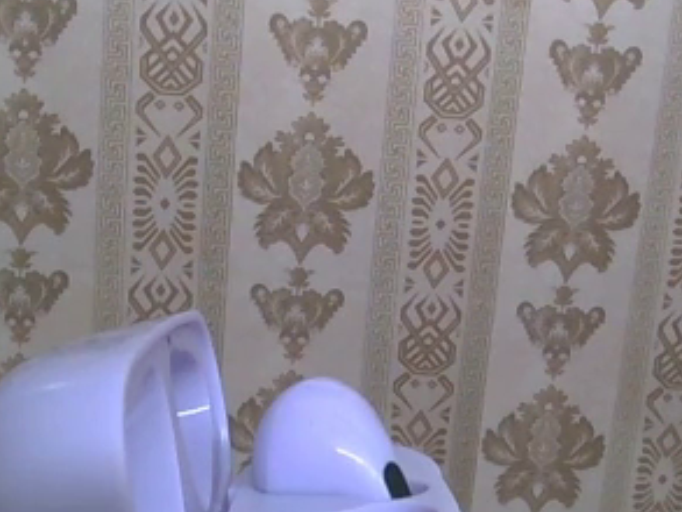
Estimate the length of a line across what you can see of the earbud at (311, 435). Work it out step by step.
Physical size ~ 1.2 cm
Edges: (256, 432), (389, 441)
Apparent size = sqrt((389 - 256)**2 + (441 - 432)**2) = 133 px
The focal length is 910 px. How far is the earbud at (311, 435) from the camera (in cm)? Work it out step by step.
Distance from the camera = focal length * physical size / apparent size = 910 * 1.2 / 133 = 8.2 cm
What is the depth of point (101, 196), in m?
0.457
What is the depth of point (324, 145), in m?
0.460
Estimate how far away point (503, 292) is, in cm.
48.2
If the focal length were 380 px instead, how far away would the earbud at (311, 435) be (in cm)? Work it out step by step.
Distance from the camera = focal length * physical size / apparent size = 380 * 1.2 / 133 = 3.4 cm
